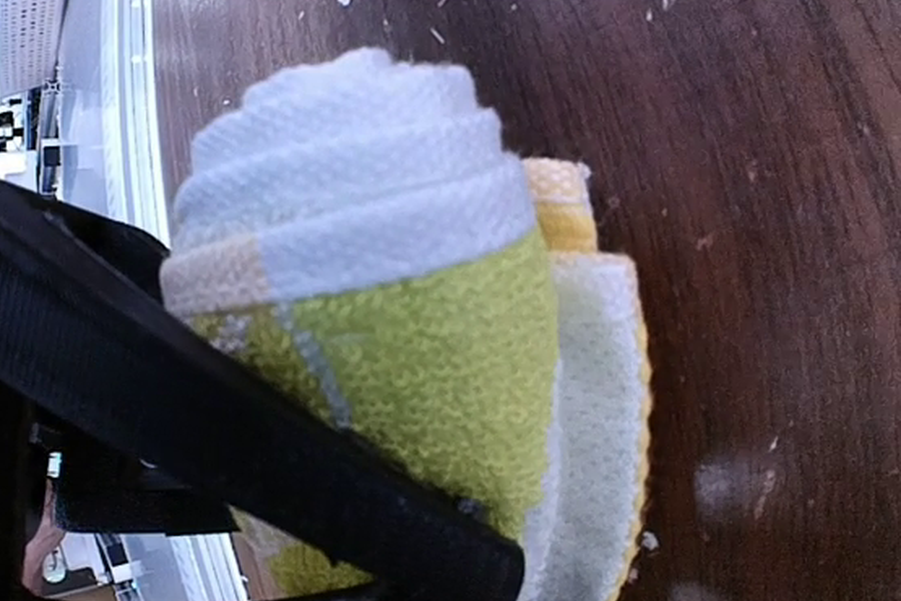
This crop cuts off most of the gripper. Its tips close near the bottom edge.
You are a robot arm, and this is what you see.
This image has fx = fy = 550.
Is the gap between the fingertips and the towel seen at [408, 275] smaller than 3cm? no
